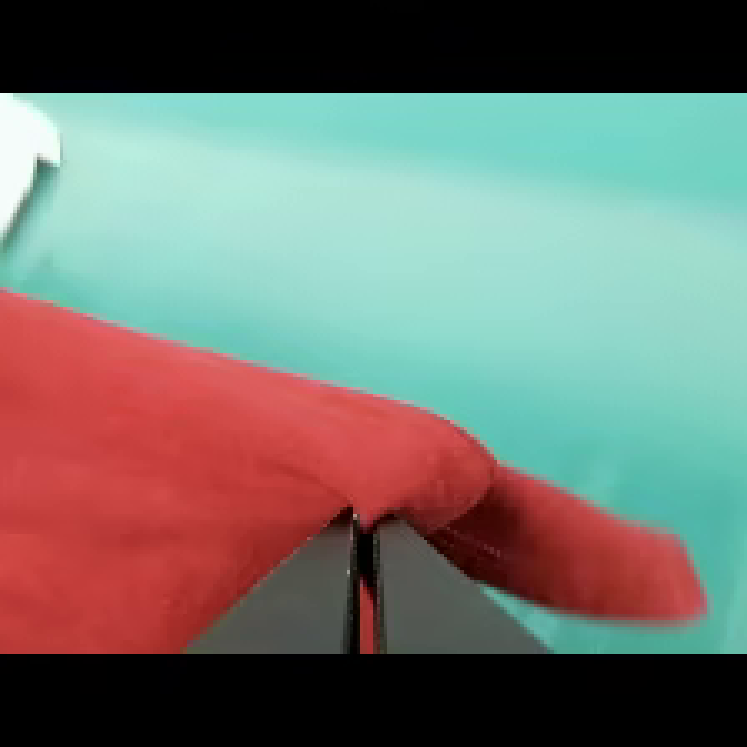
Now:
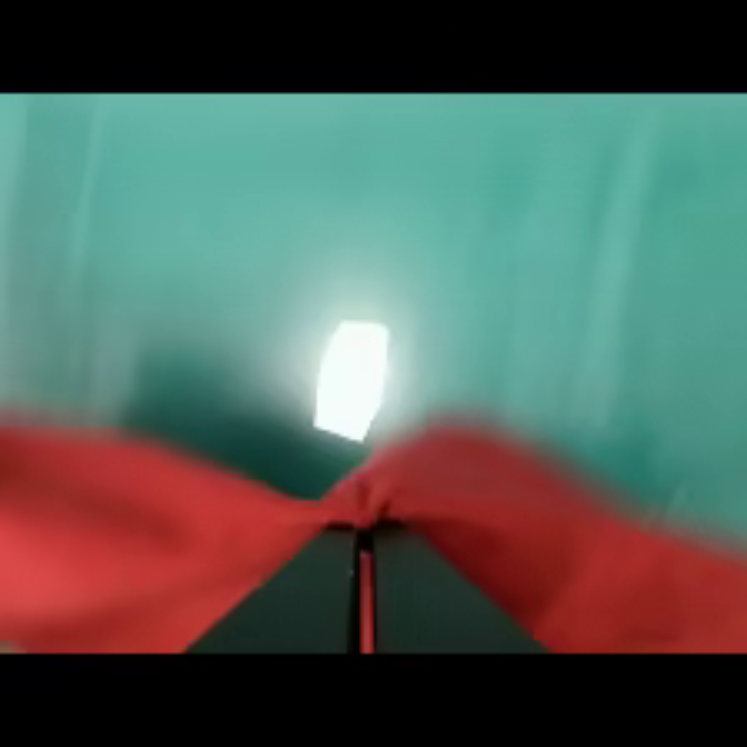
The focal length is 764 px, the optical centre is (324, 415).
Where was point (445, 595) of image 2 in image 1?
on the gripper
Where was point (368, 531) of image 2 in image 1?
on the gripper
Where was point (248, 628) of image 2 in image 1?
on the gripper
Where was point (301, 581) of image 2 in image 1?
on the gripper
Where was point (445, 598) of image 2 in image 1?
on the gripper
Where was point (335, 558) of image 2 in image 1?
on the gripper
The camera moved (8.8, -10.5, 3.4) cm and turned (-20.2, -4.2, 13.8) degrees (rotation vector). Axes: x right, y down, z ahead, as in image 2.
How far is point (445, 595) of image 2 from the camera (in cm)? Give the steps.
In image 1: it moves with the camera, so can't triangulate
Depth by eye ≈ 12.1 cm
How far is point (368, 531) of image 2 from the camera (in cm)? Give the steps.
In image 1: it moves with the camera, so can't triangulate
Depth by eye ≈ 15.1 cm
